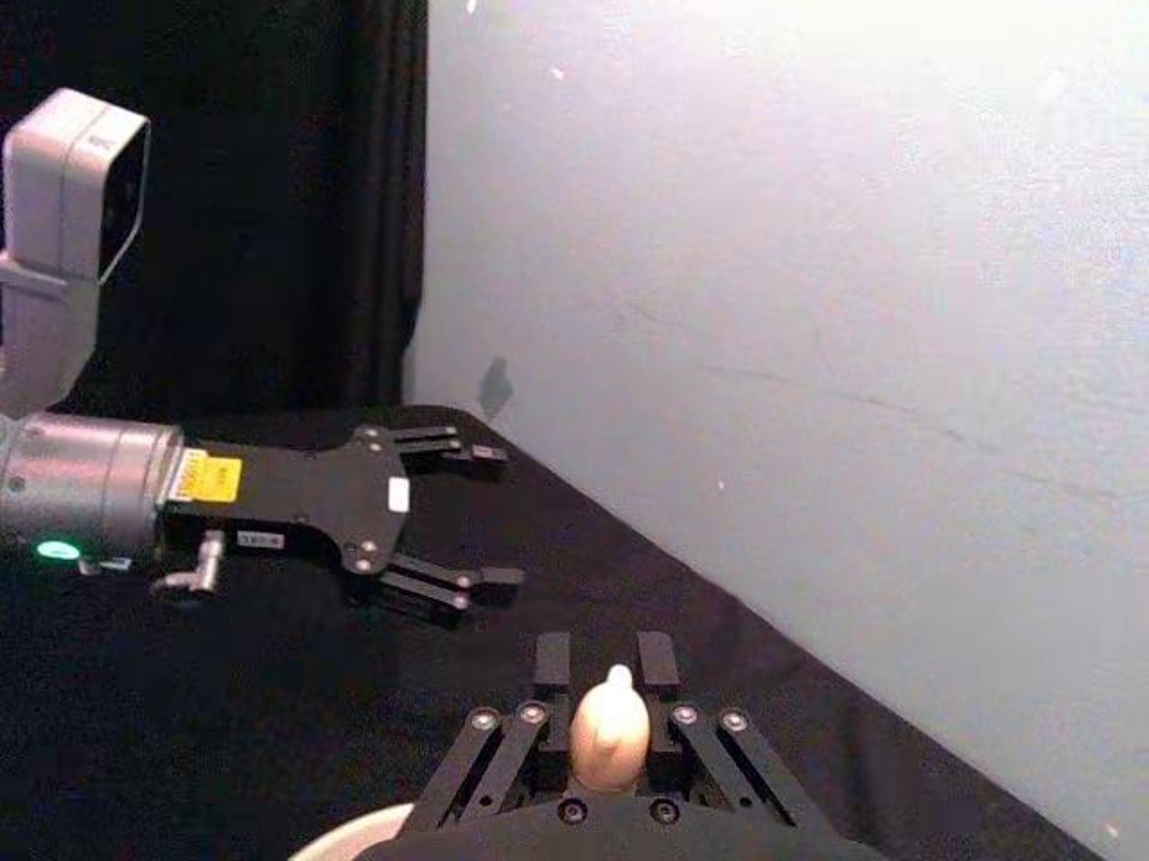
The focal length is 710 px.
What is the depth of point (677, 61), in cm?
53.7
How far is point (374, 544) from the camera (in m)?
0.30
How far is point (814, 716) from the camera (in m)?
0.42
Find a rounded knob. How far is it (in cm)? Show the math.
Location: (607, 725)
Opposite edges: (570, 728), (650, 728)
Apparent size = 650 - 570 = 80 px
Actual size: about 1.6 cm
Depth = focal length * actual size / apparent size = 710 * 1.6 / 80 = 14.2 cm
